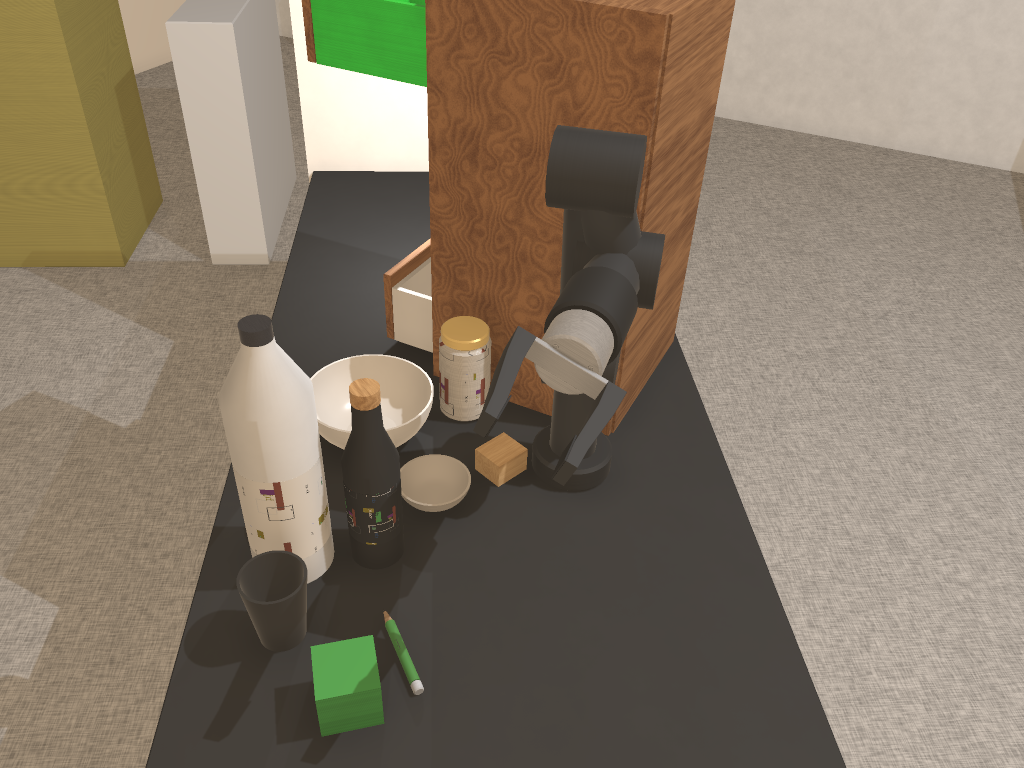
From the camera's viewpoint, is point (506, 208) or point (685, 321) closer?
point (506, 208)

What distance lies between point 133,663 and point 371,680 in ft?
3.44

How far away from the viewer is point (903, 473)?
2.11 meters

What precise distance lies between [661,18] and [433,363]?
57.4 centimetres

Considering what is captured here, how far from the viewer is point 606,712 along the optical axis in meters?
0.82

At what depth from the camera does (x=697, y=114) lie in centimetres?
103.7

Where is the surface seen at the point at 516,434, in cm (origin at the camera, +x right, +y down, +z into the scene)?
(0.6, 6.7, 114.3)

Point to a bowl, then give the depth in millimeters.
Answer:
(434, 482), 1058 millimeters

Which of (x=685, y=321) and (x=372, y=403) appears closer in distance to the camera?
(x=372, y=403)

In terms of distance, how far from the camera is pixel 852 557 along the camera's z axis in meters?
1.89

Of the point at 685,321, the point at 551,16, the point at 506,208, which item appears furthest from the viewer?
the point at 685,321

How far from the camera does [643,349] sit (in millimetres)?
1163

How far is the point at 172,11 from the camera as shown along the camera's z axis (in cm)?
434.9

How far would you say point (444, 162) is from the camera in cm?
103.5

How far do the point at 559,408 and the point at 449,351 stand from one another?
170 millimetres

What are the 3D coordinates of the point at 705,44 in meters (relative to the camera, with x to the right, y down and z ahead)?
(0.219, -0.384, 0.972)

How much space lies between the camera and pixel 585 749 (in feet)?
2.60

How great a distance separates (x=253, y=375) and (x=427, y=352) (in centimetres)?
51.9

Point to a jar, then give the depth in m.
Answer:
[464,367], 1.098 m
